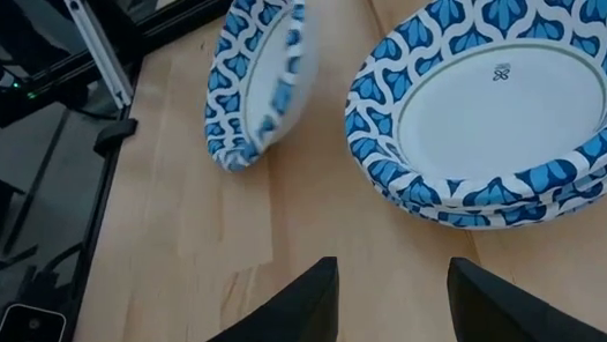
What's the left-right and up-down distance between where the gripper is pointing and the bowl at x=512, y=89?
[A] 4.0 inches left; 1.6 inches down
[B] 4.0 inches right; 1.6 inches down
[C] 4.0 inches right; 1.6 inches up
[D] 4.0 inches left; 1.6 inches up
C
i need the depth for the bowl at x=512, y=89
[A] 5.4 inches
[B] 10.8 inches
B
